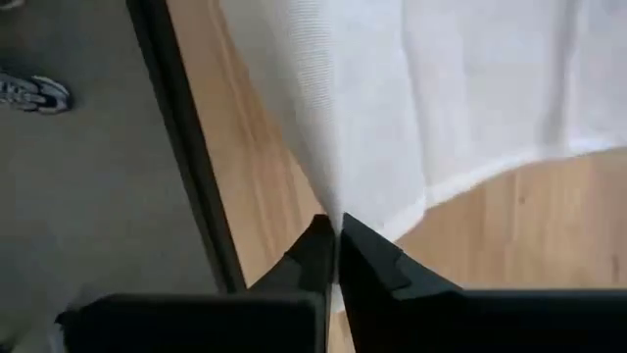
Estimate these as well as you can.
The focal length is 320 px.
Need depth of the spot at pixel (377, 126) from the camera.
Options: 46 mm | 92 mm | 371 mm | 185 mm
185 mm

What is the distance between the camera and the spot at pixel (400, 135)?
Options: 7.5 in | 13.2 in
7.5 in

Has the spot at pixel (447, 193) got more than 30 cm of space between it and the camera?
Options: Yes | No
No

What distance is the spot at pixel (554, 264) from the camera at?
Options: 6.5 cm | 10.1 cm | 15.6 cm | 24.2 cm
24.2 cm

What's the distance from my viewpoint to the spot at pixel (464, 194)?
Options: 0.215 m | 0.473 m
0.215 m

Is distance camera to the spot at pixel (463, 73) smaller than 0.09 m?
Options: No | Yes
No

